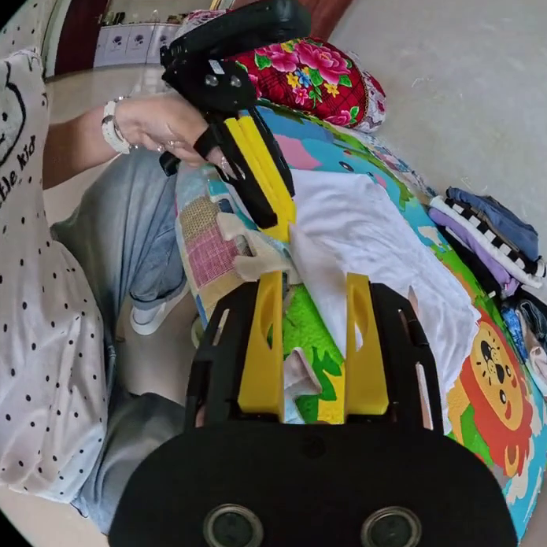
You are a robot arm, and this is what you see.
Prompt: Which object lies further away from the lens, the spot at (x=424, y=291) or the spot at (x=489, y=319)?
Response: The spot at (x=489, y=319).

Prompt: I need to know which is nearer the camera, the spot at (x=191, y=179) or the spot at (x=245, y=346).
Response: The spot at (x=245, y=346).

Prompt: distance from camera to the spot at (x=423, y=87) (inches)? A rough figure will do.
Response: 27 in.

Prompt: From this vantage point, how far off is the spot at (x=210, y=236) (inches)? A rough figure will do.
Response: 12 in.

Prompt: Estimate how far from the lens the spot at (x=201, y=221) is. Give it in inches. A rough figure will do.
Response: 13 in.

